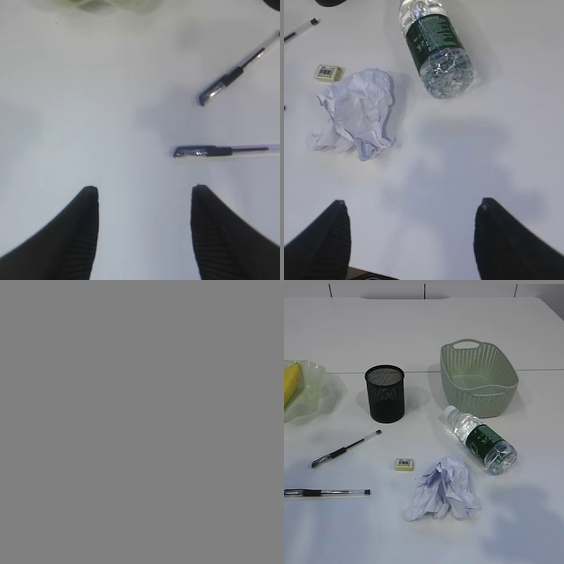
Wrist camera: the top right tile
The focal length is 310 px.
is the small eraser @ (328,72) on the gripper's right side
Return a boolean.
False
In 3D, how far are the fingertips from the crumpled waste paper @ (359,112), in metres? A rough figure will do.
About 0.25 meters.
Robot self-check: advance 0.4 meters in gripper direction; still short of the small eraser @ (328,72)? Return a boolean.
False
